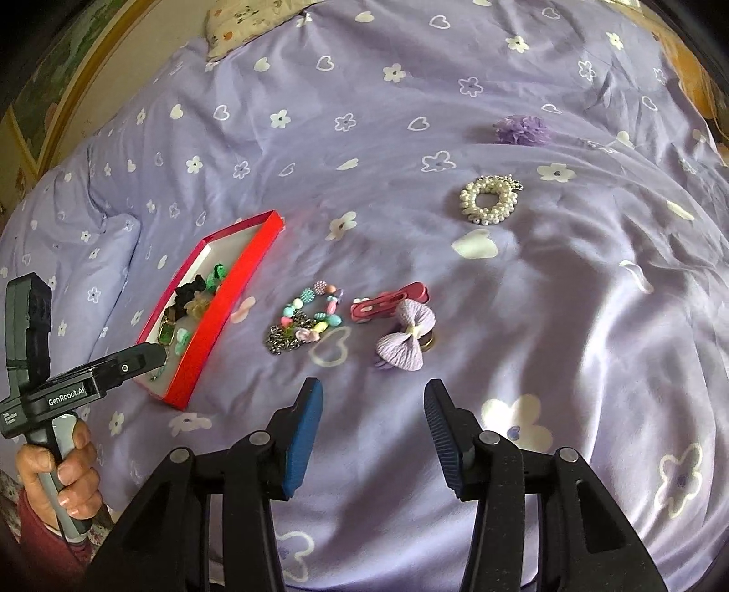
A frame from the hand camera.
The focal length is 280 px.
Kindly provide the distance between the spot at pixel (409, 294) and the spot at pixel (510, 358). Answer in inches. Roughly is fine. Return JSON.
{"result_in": 3}
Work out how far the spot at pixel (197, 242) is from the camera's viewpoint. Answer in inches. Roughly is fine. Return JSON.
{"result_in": 19}
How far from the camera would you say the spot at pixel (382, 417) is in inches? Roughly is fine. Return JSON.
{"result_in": 6}
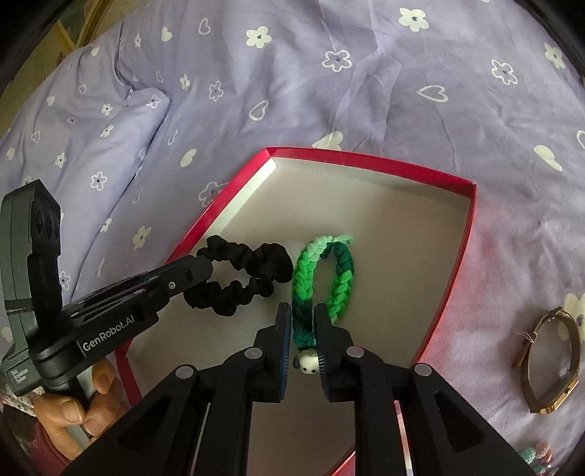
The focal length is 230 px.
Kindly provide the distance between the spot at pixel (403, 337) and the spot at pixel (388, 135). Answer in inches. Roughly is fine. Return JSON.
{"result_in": 7}
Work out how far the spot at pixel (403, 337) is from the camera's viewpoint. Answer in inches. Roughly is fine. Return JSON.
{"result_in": 4}
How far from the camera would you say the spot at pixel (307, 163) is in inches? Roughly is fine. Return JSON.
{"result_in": 8}
